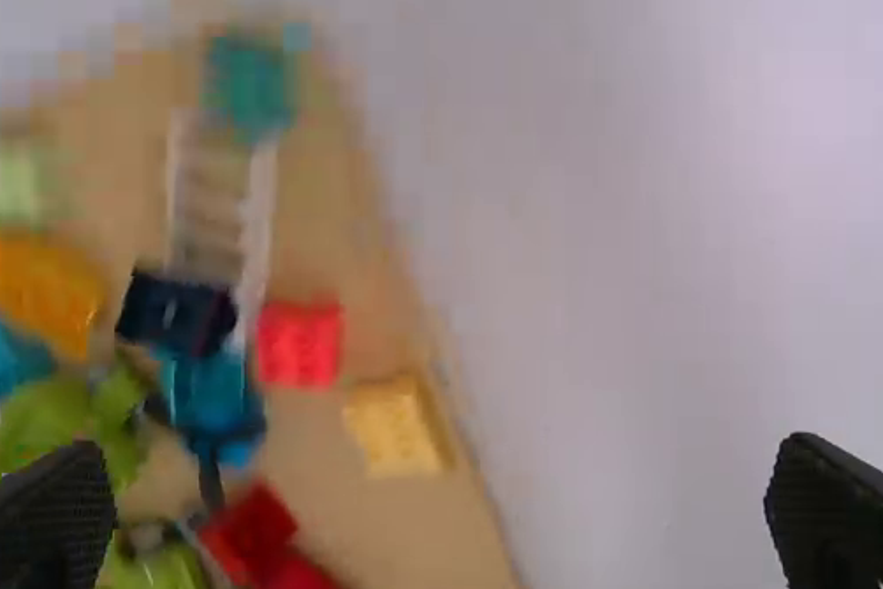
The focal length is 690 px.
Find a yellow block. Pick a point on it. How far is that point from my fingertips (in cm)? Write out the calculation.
Where the fingertips would meet: pixel (442, 475), depth ~ 9.5 cm
Yellow block: pixel (391, 421), depth ~ 29.9 cm
Forward = object depth - fingertip depth = 29.9 - 9.5 = 20.4 cm
Right of the fingertips ~ -2.1 cm
Down from the fingertips ~ 5.0 cm
Total distance = sqrt(forward**2 + right**2 + down**2) = sqrt(20.4**2 + (-2.1)**2 + 5.0**2) = 21.1 cm
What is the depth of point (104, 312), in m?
0.328
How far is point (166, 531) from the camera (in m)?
0.370
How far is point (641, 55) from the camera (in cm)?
24.2
